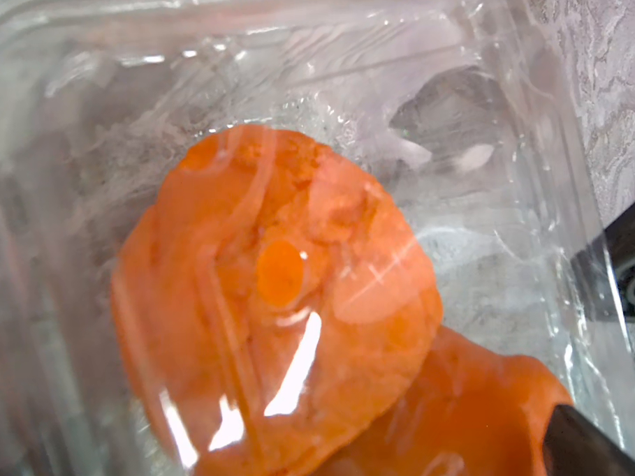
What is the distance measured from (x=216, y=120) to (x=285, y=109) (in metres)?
0.026

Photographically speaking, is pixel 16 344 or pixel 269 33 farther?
pixel 269 33

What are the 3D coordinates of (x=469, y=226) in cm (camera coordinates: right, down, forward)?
(6.8, -0.6, 21.1)

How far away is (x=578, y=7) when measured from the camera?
0.293m

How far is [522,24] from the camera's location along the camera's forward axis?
0.248 metres

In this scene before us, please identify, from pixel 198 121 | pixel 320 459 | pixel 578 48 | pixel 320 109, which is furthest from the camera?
pixel 578 48

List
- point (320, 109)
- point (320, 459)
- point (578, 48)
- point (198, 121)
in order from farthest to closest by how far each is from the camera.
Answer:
point (578, 48) → point (320, 109) → point (198, 121) → point (320, 459)

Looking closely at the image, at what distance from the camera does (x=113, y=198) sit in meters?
0.120

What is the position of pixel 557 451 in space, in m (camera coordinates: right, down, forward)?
(0.046, 0.037, 0.096)

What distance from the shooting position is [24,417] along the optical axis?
0.110 metres

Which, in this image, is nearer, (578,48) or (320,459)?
(320,459)

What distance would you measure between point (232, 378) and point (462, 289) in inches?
5.33

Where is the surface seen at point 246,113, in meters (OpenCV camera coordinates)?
(-0.022, -0.037, 0.142)

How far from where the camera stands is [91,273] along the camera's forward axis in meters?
0.117

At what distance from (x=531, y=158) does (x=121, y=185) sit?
209 millimetres

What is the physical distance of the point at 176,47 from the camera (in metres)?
0.129

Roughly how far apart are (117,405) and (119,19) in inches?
3.61

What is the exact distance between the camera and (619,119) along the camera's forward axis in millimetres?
324

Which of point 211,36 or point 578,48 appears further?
point 578,48

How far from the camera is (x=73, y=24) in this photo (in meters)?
0.113

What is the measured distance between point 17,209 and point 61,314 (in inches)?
0.97

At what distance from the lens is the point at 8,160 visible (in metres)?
0.106
